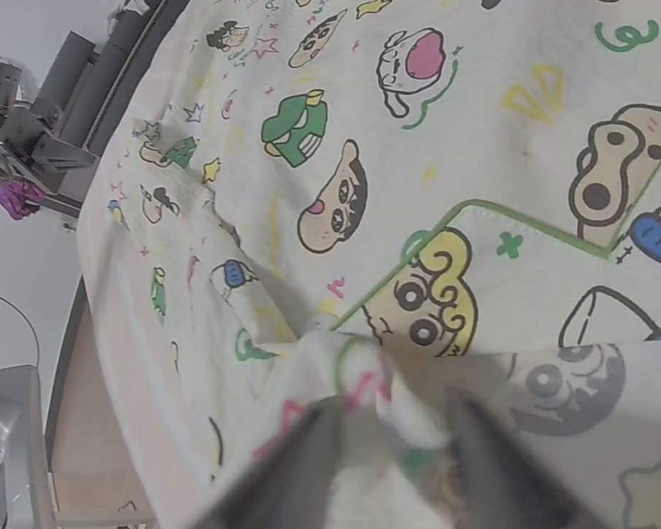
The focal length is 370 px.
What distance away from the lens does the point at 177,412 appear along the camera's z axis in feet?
0.751

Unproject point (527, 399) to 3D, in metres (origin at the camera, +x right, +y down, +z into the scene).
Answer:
(0.054, 0.040, 0.095)

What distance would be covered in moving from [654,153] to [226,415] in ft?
0.625

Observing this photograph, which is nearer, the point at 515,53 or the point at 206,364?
the point at 515,53

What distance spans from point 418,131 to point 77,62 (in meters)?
2.320

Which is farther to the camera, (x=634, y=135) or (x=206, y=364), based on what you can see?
(x=206, y=364)

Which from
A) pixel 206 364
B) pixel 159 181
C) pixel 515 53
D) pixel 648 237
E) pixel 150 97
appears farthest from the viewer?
pixel 150 97

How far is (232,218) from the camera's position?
8.44 inches

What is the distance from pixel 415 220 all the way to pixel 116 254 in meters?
0.420

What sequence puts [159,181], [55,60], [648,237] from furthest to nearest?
[55,60]
[159,181]
[648,237]

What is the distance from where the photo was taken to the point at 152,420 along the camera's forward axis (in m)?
0.259

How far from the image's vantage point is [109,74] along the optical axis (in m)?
1.779

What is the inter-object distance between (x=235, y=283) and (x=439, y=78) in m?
0.126

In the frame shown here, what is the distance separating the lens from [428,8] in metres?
0.152

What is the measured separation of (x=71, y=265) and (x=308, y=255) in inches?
106.72

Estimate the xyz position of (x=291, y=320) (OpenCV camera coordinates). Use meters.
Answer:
(-0.017, 0.024, 0.165)

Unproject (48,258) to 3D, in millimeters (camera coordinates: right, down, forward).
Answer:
(-1837, 22, 2175)

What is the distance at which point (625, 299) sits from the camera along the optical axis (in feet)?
0.256

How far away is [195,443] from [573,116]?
9.42 inches

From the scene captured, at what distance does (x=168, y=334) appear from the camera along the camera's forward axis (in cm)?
24.0

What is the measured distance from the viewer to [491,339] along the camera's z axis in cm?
10.4

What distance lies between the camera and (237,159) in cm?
22.8

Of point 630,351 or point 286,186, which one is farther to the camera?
point 286,186
